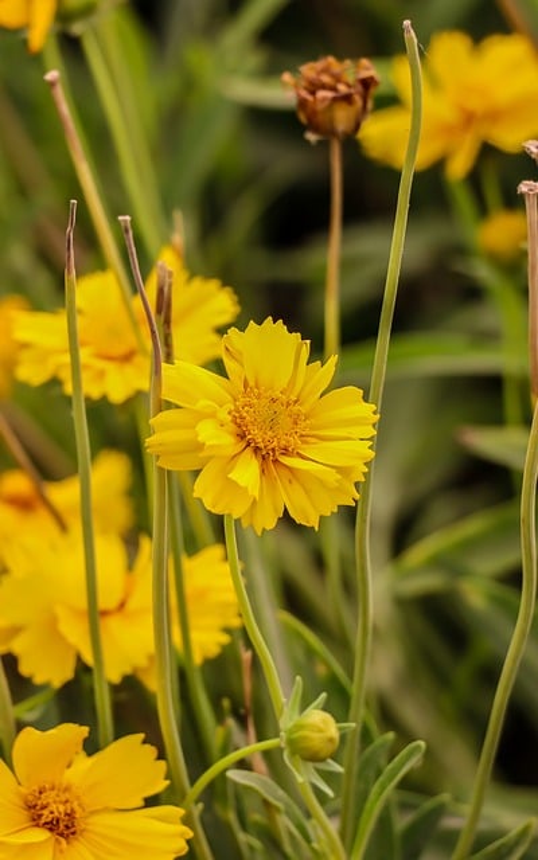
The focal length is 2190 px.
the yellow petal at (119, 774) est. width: 14 mm
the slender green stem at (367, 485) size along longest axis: 182 mm
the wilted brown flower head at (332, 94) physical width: 19 mm
